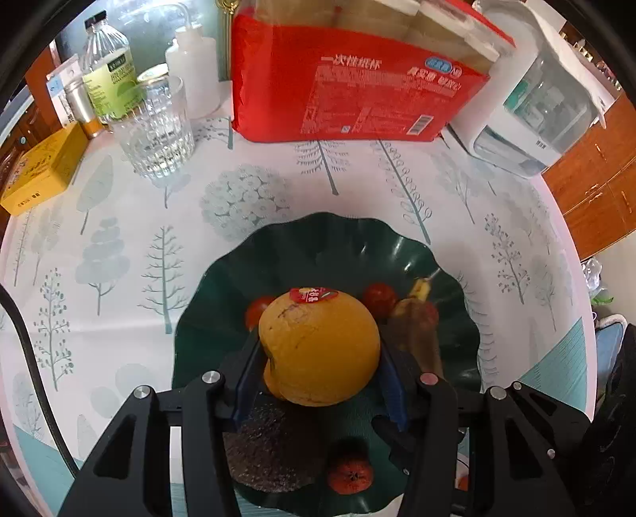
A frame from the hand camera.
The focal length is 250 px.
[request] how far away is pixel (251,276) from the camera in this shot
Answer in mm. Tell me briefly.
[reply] Depth: 171 millimeters.
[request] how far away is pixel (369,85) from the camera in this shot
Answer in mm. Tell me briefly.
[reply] Depth: 176 millimeters.
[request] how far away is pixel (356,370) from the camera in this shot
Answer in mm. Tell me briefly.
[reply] Depth: 88 millimeters.
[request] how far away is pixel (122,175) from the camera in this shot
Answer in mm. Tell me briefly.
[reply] Depth: 198 millimeters.
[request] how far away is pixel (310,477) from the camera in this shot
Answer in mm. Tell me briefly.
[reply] Depth: 99 millimeters.
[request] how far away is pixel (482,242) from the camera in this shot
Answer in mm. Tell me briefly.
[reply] Depth: 249 millimeters.
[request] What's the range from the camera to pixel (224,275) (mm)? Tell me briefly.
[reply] It's 161 millimeters away.
